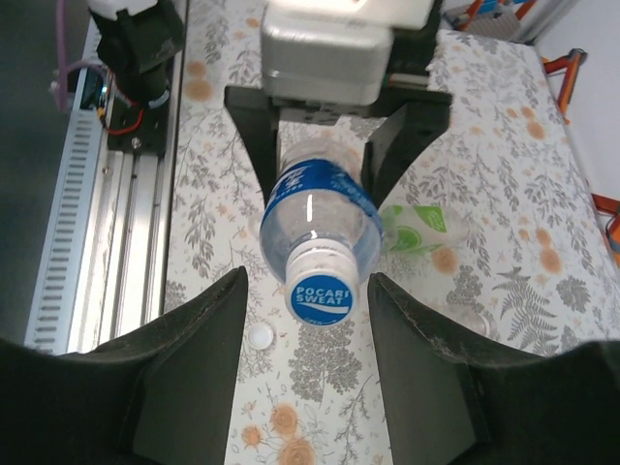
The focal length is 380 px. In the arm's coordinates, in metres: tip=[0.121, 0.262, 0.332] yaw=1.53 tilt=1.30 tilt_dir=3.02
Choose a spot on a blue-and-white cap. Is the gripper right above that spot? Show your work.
Blue-and-white cap: pixel (322, 293)
Where the gripper would land: (307, 279)
Error right in the image ≈ 0.005 m
Error up in the image ≈ -0.006 m
Image right, in the arm's axes = (cos(yaw), sin(yaw)) = (cos(1.53), sin(1.53)) = (0.041, 0.999)
Image up, in the arm's axes = (-sin(yaw), cos(yaw)) = (-0.999, 0.041)
Move = error right × image right + error up × image up = 0.005 × (0.041, 0.999) + (-0.006) × (-0.999, 0.041) = (0.006, 0.005) m
Goal = tip + move = (0.121, 0.262) + (0.006, 0.005) = (0.127, 0.267) m
Length of the move = √(0.006² + 0.005²) = 0.008 m
Lined up (within 0.02 m)? 0.008 < 0.02, so yes
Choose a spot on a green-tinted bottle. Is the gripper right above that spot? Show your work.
Green-tinted bottle: pixel (418, 221)
Where the gripper would land: (307, 279)
Error right in the image ≈ 0.215 m
Error up in the image ≈ 0.171 m
Image right, in the arm's axes = (cos(yaw), sin(yaw)) = (cos(1.53), sin(1.53)) = (0.041, 0.999)
Image up, in the arm's axes = (-sin(yaw), cos(yaw)) = (-0.999, 0.041)
Move = error right × image right + error up × image up = 0.215 × (0.041, 0.999) + 0.171 × (-0.999, 0.041) = (-0.162, 0.222) m
Goal = tip + move = (0.121, 0.262) + (-0.162, 0.222) = (-0.041, 0.484) m
Length of the move = √((-0.162)² + 0.222²) = 0.275 m
Lined up (within 0.02 m)? 0.275 ≥ 0.02, so no
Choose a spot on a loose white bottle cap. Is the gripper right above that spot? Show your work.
Loose white bottle cap: pixel (260, 335)
Where the gripper would land: (307, 279)
Error right in the image ≈ 0.026 m (measured in the arm's xy plane; from this camera angle, the point appears left of the landing spot)
Error up in the image ≈ 0.026 m (measured in the arm's xy plane; from this camera angle, the point appears below the landing spot)
Image right, in the arm's axes = (cos(yaw), sin(yaw)) = (cos(1.53), sin(1.53)) = (0.041, 0.999)
Image up, in the arm's axes = (-sin(yaw), cos(yaw)) = (-0.999, 0.041)
Move = error right × image right + error up × image up = 0.026 × (0.041, 0.999) + 0.026 × (-0.999, 0.041) = (-0.025, 0.027) m
Goal = tip + move = (0.121, 0.262) + (-0.025, 0.027) = (0.096, 0.289) m
Length of the move = √((-0.025)² + 0.027²) = 0.037 m
Lined up (within 0.02 m)? 0.037 ≥ 0.02, so no
